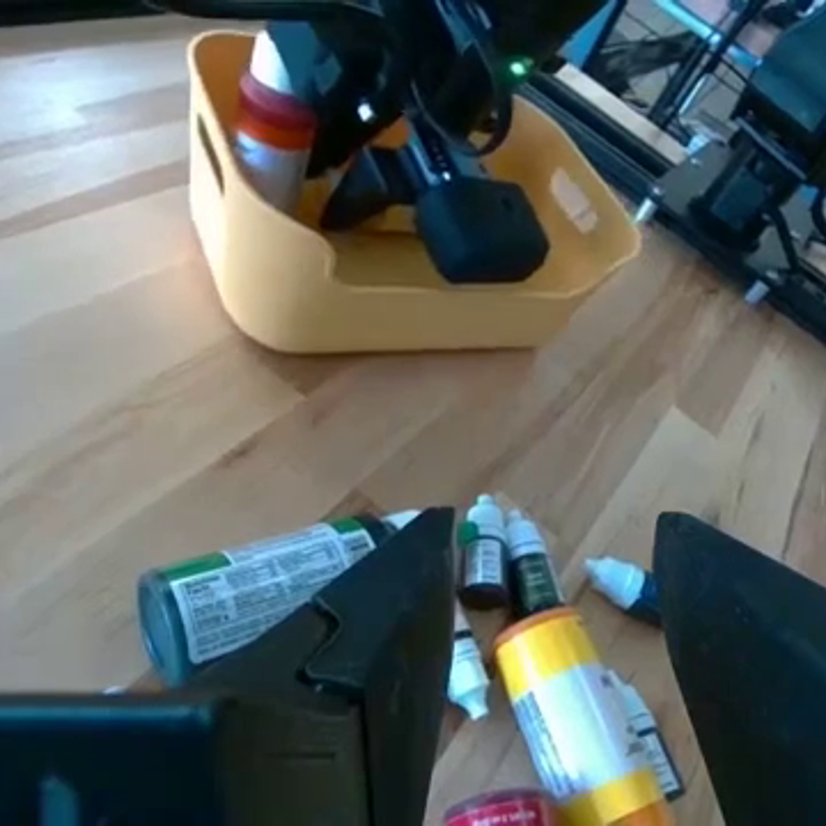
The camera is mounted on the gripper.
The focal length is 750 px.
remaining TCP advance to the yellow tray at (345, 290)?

roughly 0.212 m

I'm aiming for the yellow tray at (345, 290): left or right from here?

left

